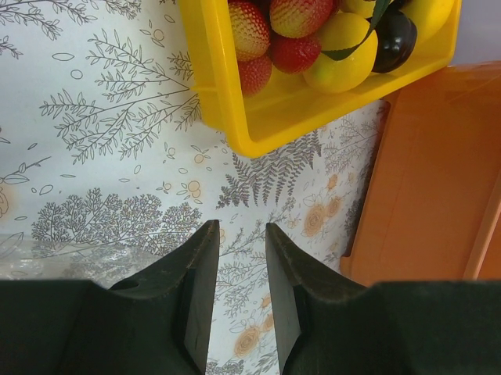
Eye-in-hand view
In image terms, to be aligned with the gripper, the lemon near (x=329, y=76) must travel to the left.
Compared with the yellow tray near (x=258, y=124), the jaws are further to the left in the image.
